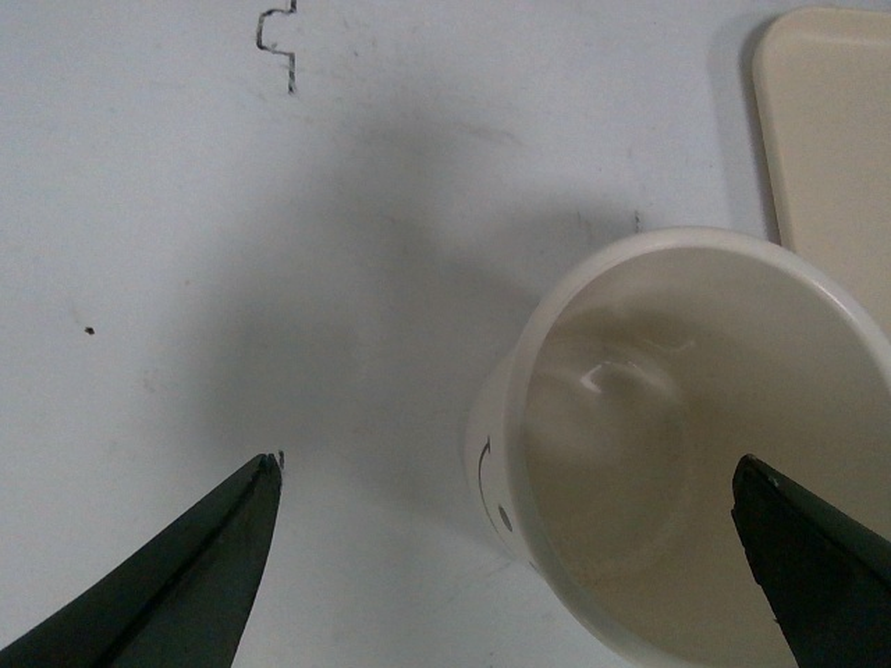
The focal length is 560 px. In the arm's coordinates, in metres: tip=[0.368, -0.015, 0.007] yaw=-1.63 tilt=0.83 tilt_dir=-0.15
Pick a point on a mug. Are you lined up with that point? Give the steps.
Mug: at (655, 404)
Going straight down, the gripper lands at: (489, 460)
Gap right in the picture: about 0.077 m
Gap up in the picture: about 0.031 m
Picture right, in the arm's axes = (cos(yaw), sin(yaw)) = (cos(-1.63), sin(-1.63)) = (-0.059, -0.998)
Picture up, in the arm's axes = (-sin(yaw), cos(yaw)) = (0.998, -0.059)
Move = gap right * picture right + gap up * picture up = 0.077 * (-0.059, -0.998) + 0.031 * (0.998, -0.059) = (0.026, -0.079) m
Target = tip + move = (0.368, -0.015) + (0.026, -0.079) = (0.394, -0.094) m
Length of the move = sqrt(0.026^2 + (-0.079)^2) = 0.083 m
Lined up (within 0.02 m)? 0.083 >= 0.02, so no
